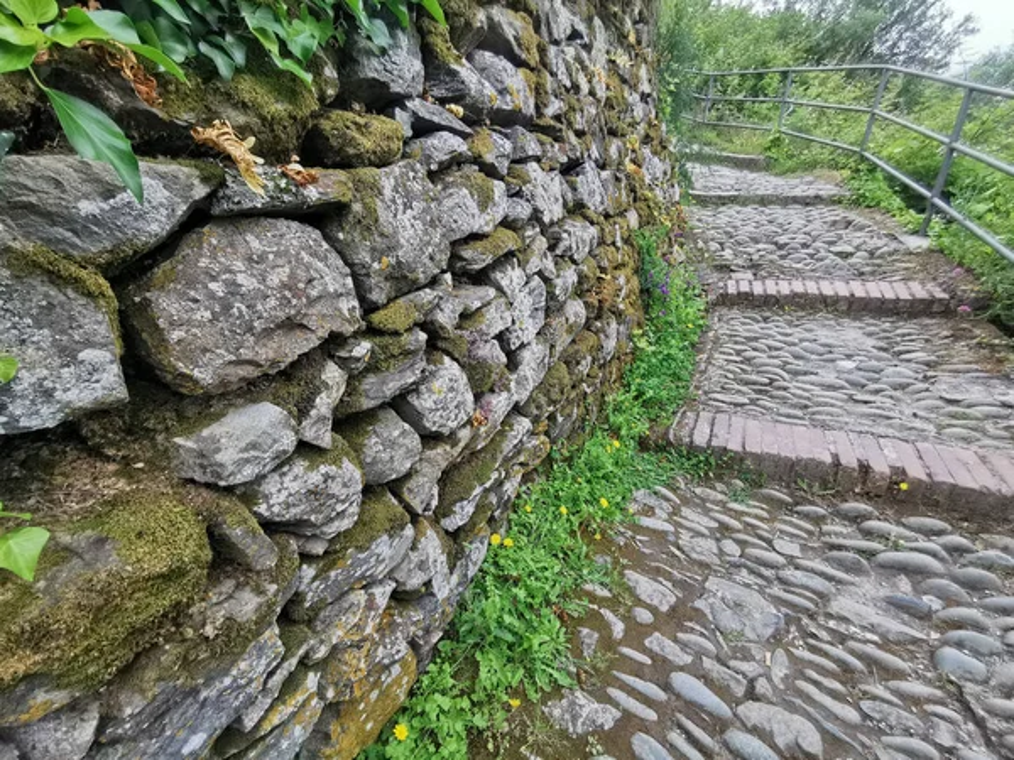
Determine the distance from the brick step edge near column 834, row 294 to the railing post near column 947, row 161. -> roughly 1.03 m
I'm about to grab the large boulder near column 240, row 303. How wide is it? -> roughly 0.40 m
How wide is the railing post near column 947, row 161, for grasping purposes? -> roughly 0.05 m
